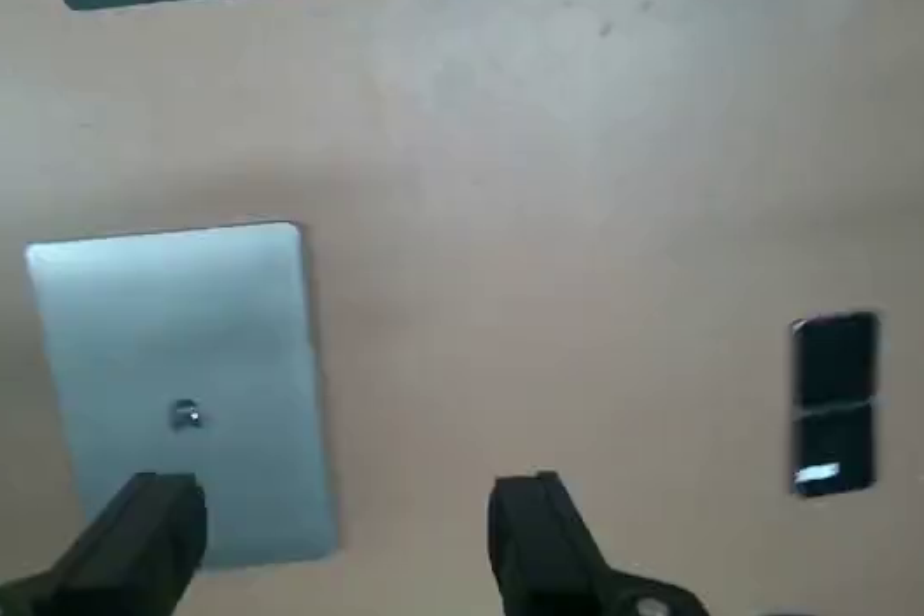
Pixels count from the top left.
Q1. Which direction should the black phone be nudged, left or right, to bring it sideways toward the closed silver laptop in the picture?
A1. left

Q2. Moving the center of a region of interest from the closed silver laptop over to the black phone, is the horizontal move to the left or right?
A2. right

